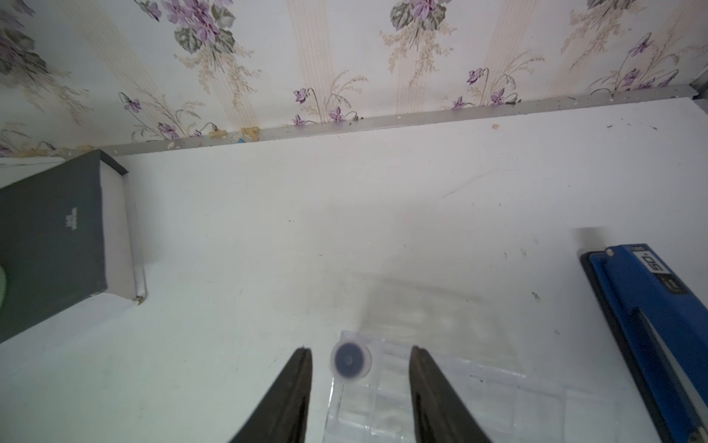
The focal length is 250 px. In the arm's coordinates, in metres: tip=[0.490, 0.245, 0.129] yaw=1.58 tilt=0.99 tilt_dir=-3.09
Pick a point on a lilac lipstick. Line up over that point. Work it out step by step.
Lilac lipstick: pixel (350, 361)
Where the gripper would land: (359, 363)
Gap right in the image: about -0.004 m
Gap up in the image: about 0.001 m
Image right, in the arm's axes = (cos(yaw), sin(yaw)) = (cos(1.58), sin(1.58)) = (-0.009, 1.000)
Image up, in the arm's axes = (-sin(yaw), cos(yaw)) = (-1.000, -0.009)
Move = gap right * image right + gap up * image up = -0.004 * (-0.009, 1.000) + 0.001 * (-1.000, -0.009) = (-0.001, -0.004) m
Target = tip + move = (0.490, 0.245) + (-0.001, -0.004) = (0.489, 0.241) m
Distance to move = sqrt((-0.001)^2 + (-0.004)^2) = 0.004 m
Already lined up (within 0.02 m)? 0.004 < 0.02, so yes
